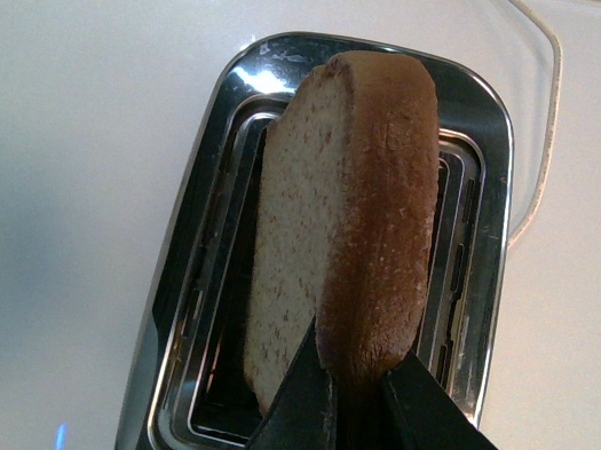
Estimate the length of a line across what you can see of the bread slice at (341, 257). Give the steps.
Physical span: about 6.2 cm
Edges: (330, 371), (362, 52)
Span in pixels = sqrt((362 - 330)^2 + (371 - 52)^2) = 321 px
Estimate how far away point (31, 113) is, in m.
0.422
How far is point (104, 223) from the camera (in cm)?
40.1
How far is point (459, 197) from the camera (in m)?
0.212
